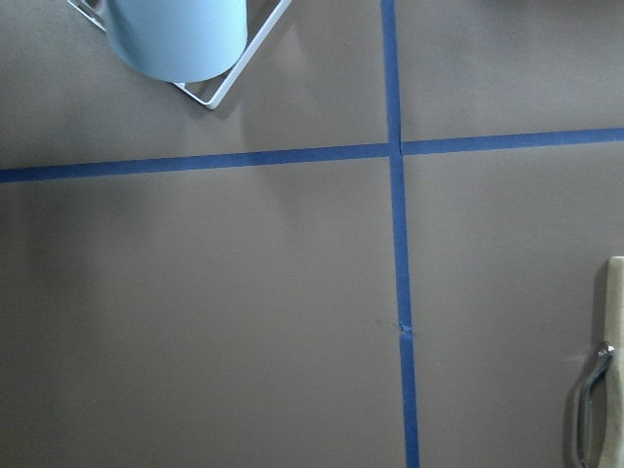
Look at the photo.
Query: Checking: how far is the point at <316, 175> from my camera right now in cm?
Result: 33.1 centimetres
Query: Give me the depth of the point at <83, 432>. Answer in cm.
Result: 33.8 centimetres
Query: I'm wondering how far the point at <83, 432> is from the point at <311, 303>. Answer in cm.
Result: 19.7 centimetres
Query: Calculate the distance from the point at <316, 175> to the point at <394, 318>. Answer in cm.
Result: 11.9 centimetres
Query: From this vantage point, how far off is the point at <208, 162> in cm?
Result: 33.2 centimetres
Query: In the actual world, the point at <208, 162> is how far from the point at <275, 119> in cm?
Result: 5.8 centimetres
